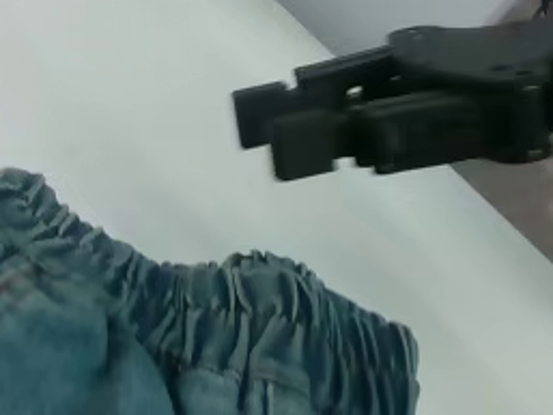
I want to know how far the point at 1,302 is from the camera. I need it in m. 0.356 meters
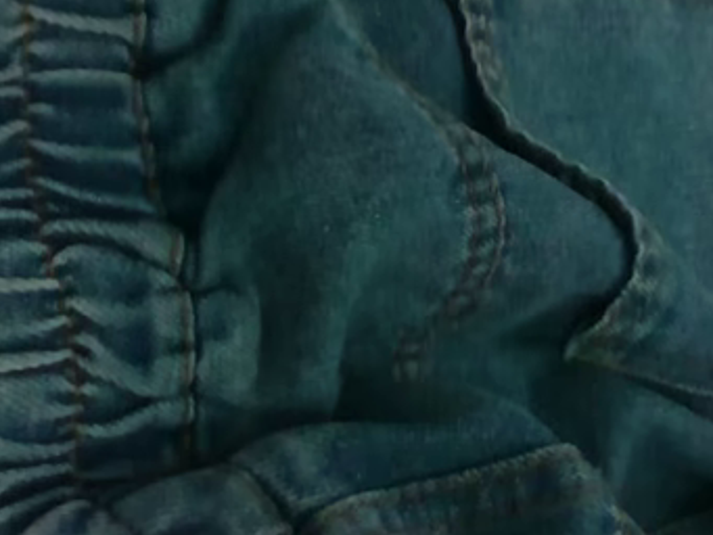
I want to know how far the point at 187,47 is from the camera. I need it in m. 0.208 meters
